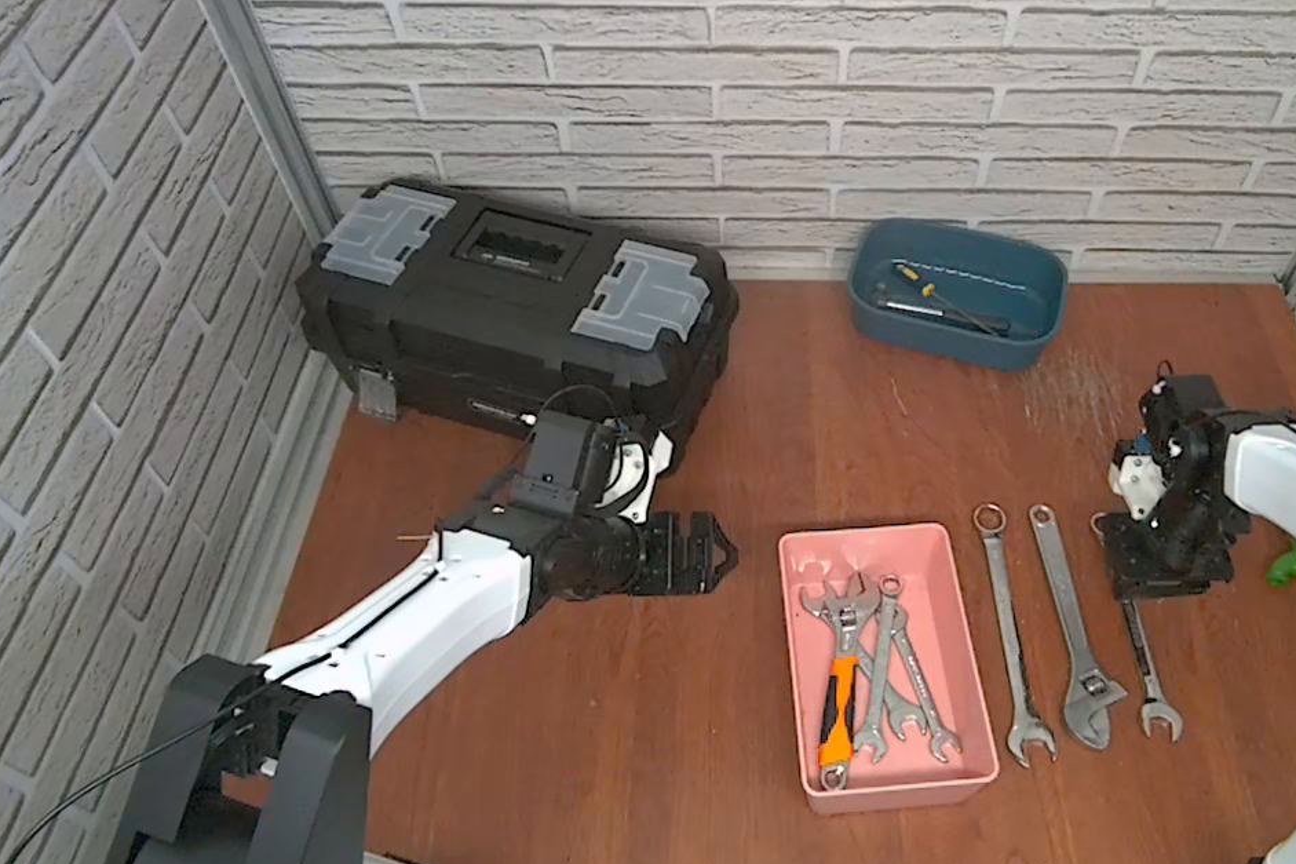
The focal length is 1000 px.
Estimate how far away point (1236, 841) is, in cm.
83.0
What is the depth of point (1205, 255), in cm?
124.0
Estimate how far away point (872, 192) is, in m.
1.179
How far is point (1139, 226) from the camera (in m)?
1.201
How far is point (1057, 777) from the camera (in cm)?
85.7
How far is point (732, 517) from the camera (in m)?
1.015
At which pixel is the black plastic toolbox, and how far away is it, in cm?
(568, 320), 94.2 cm
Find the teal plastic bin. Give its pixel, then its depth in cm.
(962, 292), 121.0 cm
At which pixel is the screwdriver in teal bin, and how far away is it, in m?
(931, 290), 1.203 m
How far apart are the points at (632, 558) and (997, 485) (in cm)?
43.6
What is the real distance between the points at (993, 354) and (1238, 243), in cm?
36.1
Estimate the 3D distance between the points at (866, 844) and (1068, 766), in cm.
18.7
